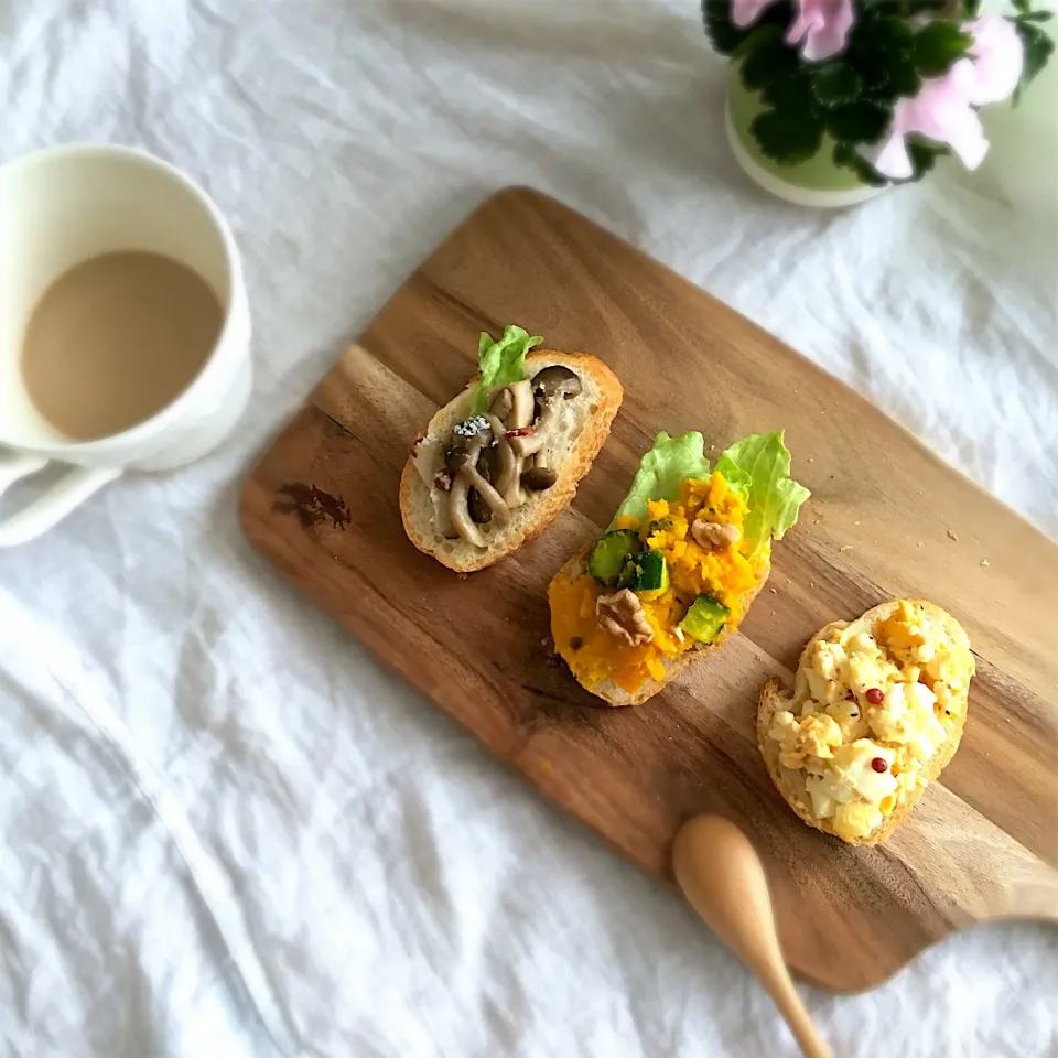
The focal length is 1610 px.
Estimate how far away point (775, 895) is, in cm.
59.0
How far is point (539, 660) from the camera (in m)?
0.61
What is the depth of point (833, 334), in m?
0.65
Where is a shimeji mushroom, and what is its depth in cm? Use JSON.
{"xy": [472, 479], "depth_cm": 59.8}
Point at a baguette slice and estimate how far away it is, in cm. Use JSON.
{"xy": [796, 776], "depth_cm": 58.2}
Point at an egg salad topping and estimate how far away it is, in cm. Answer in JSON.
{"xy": [872, 714], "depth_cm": 56.5}
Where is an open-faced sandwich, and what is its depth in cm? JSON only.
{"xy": [673, 564], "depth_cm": 58.0}
